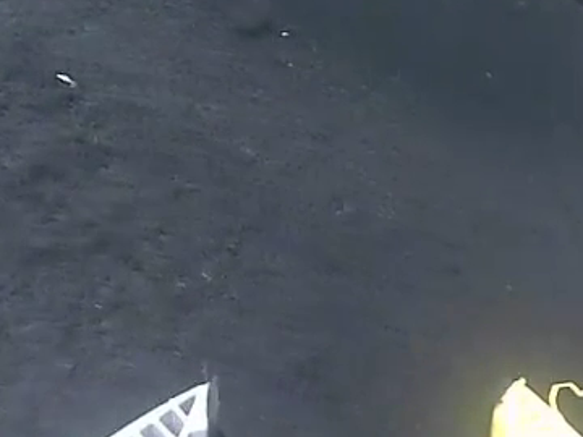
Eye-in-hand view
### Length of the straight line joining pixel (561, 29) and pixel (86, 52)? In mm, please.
238

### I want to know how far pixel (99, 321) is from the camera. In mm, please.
203

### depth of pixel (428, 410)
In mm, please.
222

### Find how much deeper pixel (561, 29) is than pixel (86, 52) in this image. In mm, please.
115

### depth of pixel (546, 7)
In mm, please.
385

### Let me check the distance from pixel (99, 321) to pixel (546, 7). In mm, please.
290

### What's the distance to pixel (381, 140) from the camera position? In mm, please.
286

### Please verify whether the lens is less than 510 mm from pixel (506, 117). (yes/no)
yes

